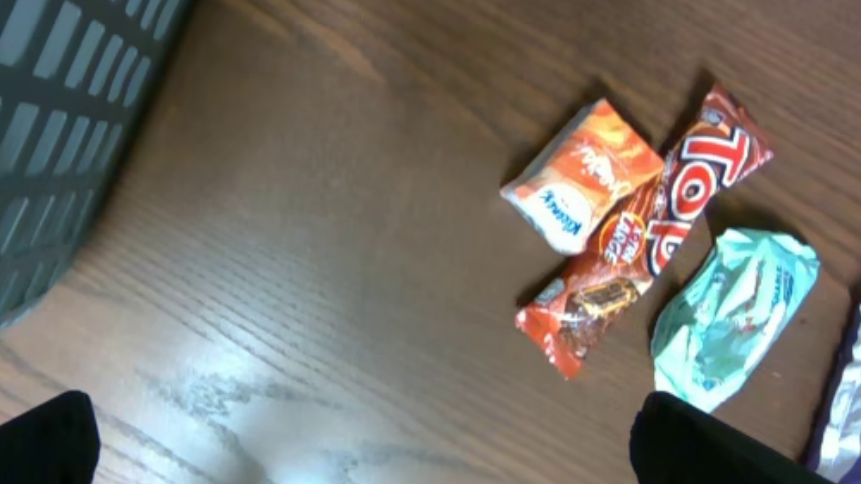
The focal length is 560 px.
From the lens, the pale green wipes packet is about 0.305m away.
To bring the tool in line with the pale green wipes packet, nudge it right.
